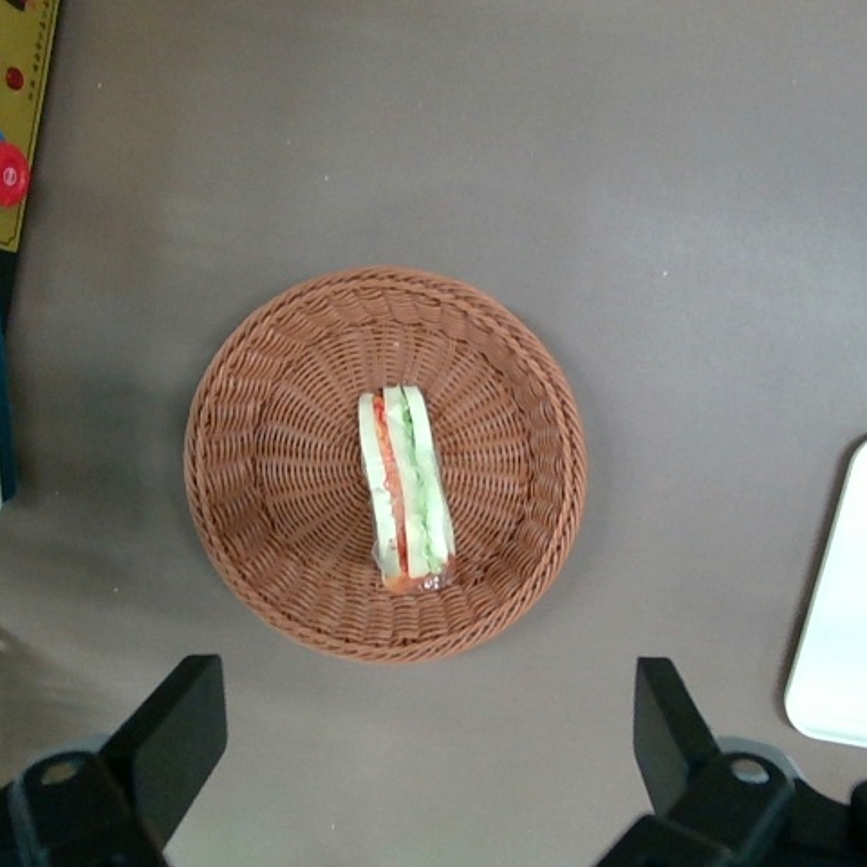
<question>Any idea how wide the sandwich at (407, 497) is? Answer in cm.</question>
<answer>roughly 4.9 cm</answer>
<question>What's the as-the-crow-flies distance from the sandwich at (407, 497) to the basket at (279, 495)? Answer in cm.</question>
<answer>roughly 14.2 cm</answer>
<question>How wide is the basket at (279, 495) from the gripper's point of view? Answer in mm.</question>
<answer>roughly 292 mm</answer>
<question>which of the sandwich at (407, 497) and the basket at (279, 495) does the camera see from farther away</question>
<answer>the basket</answer>
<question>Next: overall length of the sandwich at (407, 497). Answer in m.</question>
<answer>roughly 0.147 m</answer>
